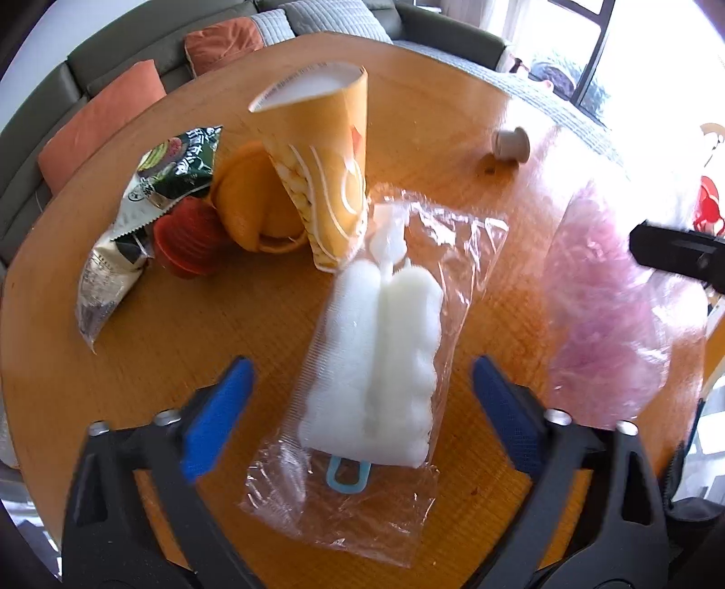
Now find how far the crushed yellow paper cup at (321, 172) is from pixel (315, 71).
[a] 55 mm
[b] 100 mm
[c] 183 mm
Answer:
a
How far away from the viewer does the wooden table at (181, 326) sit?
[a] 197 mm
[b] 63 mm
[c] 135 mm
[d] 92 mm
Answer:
c
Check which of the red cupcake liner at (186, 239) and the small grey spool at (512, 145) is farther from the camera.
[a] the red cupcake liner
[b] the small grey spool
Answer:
b
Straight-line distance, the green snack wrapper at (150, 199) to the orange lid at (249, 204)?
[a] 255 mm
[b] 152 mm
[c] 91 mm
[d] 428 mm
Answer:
c
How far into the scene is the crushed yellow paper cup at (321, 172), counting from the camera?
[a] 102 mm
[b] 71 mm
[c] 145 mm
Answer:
a
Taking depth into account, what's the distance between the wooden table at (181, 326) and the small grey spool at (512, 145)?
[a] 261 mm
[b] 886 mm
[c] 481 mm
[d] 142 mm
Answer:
a
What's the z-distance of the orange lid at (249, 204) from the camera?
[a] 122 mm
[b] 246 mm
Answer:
a
